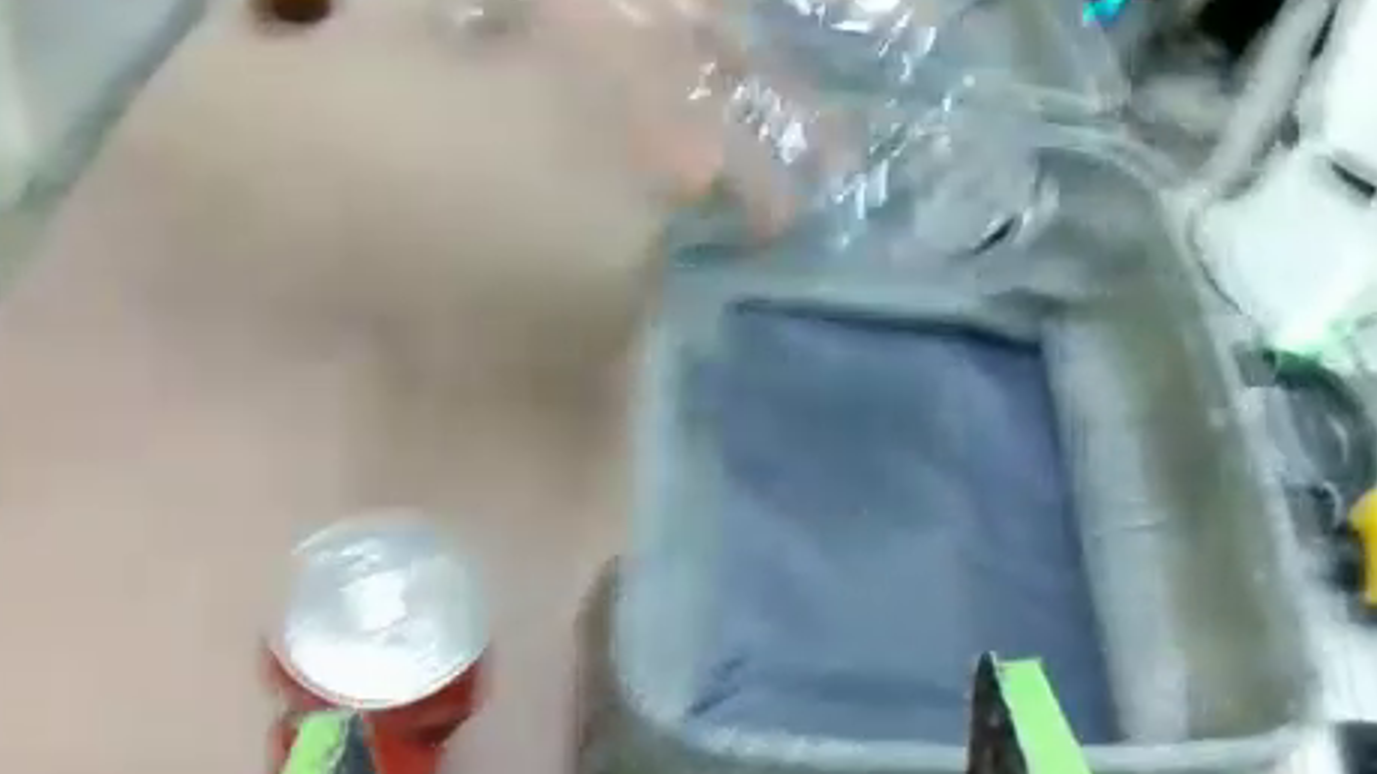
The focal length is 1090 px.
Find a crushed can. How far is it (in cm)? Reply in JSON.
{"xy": [376, 637], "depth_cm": 24.7}
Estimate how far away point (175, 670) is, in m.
0.36
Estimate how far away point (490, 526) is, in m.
0.41
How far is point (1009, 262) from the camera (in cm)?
48.6
